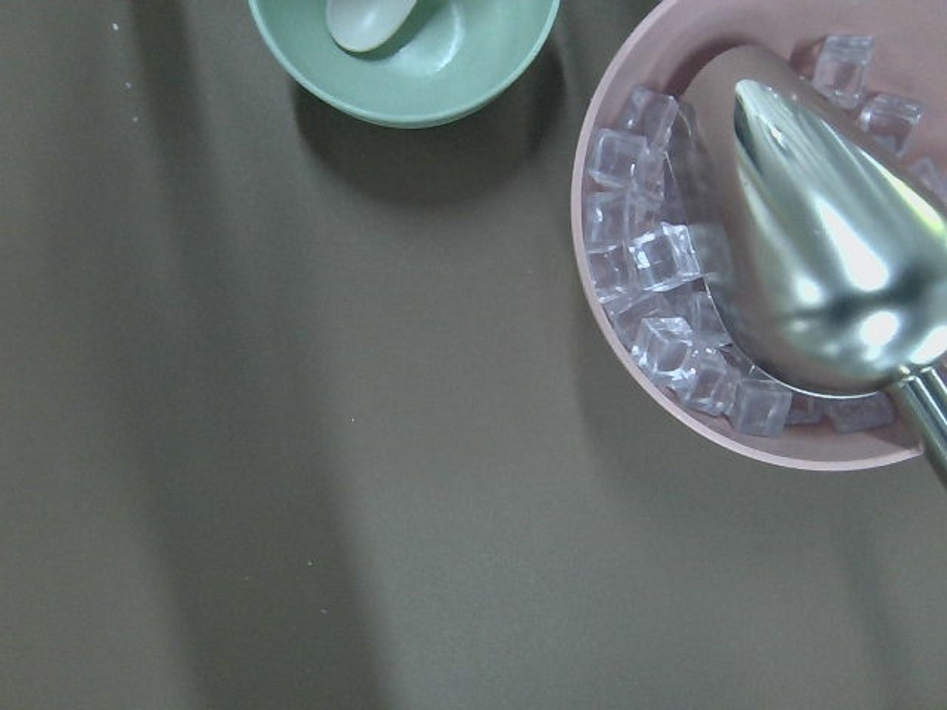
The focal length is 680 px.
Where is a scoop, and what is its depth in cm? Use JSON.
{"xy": [820, 243], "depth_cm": 25.9}
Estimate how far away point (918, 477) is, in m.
0.356
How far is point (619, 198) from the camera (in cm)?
29.6
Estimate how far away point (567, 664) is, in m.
0.348
